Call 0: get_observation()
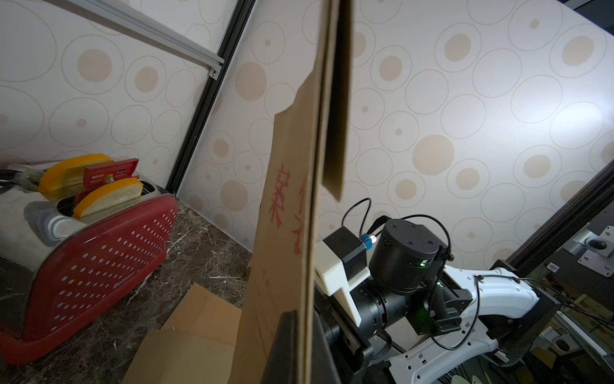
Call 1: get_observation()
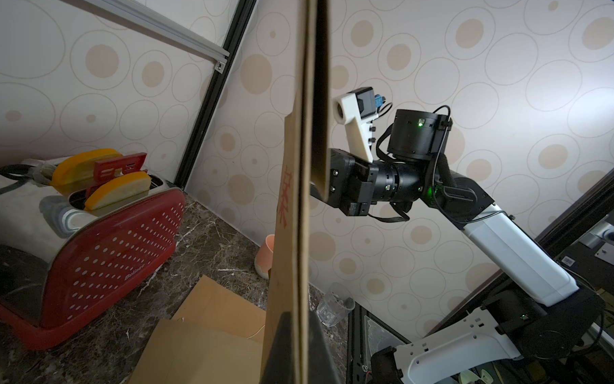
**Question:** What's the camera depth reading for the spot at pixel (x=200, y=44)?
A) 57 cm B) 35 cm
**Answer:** A

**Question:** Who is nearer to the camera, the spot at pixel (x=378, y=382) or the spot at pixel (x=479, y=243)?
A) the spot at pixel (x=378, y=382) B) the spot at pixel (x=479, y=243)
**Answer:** B

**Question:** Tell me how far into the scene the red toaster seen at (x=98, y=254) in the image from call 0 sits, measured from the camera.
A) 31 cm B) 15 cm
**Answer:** A

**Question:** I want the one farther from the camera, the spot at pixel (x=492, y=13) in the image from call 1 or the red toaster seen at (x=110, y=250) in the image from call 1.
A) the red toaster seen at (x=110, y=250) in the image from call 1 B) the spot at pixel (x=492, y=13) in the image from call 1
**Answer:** B

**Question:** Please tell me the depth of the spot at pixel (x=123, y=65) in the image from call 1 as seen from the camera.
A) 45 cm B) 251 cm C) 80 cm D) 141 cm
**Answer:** A

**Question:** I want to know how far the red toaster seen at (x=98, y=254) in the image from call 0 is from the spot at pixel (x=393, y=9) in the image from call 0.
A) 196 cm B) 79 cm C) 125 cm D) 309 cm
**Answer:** B

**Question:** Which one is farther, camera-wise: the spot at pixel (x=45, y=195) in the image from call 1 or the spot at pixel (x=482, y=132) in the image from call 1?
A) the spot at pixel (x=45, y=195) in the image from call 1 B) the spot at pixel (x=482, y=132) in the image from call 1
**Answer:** B

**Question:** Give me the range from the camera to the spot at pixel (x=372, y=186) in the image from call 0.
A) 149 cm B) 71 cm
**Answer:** B

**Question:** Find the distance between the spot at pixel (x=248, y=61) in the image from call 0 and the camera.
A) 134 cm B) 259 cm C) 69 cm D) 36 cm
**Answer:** C

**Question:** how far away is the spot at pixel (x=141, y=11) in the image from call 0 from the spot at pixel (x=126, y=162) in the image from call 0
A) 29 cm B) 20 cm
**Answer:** A

